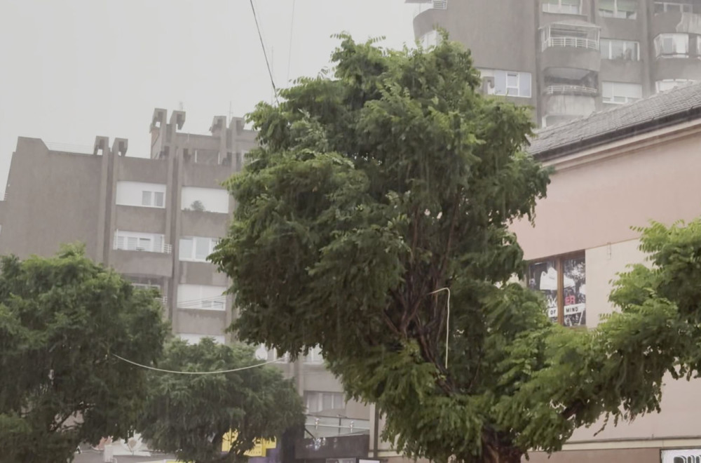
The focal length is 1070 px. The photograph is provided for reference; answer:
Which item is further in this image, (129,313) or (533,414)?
(129,313)

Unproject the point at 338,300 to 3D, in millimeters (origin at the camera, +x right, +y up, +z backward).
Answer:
(-140, -834, -12953)

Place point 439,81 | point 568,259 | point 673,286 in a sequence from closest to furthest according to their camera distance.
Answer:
point 673,286 → point 439,81 → point 568,259

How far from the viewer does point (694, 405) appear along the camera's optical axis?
17.7 meters

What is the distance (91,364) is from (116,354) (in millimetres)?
604

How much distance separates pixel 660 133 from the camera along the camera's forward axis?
18891 mm

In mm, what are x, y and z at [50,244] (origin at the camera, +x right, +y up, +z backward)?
(-12403, -537, -44406)

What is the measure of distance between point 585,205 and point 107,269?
11.5 meters

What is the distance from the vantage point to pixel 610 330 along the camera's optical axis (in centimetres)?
1196

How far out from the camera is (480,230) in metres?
14.8

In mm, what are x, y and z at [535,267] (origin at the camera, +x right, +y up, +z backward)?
(3728, -729, -21656)

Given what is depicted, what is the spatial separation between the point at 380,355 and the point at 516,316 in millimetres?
1839

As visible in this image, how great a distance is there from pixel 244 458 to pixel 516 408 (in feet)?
73.6

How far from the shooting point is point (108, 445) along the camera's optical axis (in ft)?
143

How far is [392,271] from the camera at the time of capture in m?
12.8

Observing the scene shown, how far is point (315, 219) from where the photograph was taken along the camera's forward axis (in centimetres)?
1323

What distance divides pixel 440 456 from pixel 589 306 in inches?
287

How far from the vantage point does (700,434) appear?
1755 cm

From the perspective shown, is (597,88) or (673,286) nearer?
(673,286)

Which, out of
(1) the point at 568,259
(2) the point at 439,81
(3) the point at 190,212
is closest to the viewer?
(2) the point at 439,81

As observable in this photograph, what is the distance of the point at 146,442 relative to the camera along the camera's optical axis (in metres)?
35.1

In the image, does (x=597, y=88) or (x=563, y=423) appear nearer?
(x=563, y=423)

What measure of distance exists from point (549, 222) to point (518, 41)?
112ft
